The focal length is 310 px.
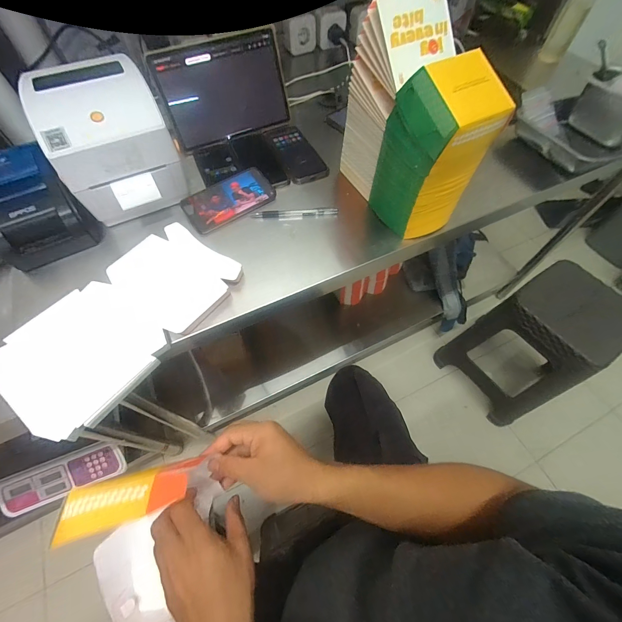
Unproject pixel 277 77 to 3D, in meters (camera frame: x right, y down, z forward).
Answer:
(-0.069, -0.482, 0.630)

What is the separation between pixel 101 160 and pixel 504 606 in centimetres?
64.3

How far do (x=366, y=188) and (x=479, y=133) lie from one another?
216 mm

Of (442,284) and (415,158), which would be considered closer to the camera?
(415,158)

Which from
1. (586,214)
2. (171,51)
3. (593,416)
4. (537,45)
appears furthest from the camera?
(593,416)

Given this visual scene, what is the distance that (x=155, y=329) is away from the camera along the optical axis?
1.419ft

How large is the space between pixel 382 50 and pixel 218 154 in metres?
0.365

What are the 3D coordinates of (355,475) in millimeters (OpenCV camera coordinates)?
(50, 185, 343)

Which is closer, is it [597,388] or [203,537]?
[203,537]

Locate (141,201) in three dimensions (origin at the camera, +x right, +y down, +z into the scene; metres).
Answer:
(-0.276, -0.177, 0.496)

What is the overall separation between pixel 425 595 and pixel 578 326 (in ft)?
3.100

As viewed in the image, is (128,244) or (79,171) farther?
(128,244)

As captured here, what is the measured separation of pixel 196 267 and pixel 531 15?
1.146 meters

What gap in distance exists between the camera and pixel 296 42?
84.2 centimetres

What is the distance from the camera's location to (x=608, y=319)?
79.2 cm

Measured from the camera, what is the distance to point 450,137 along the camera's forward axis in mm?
364

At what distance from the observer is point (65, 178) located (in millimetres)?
447

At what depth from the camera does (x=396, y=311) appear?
1297 mm

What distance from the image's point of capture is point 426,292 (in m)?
1.220

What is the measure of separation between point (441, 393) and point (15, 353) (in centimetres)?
127.3

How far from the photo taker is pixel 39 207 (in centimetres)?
46.0

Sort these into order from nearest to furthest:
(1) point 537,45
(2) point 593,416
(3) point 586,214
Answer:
(1) point 537,45 < (3) point 586,214 < (2) point 593,416

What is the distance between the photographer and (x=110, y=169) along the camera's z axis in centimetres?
46.8
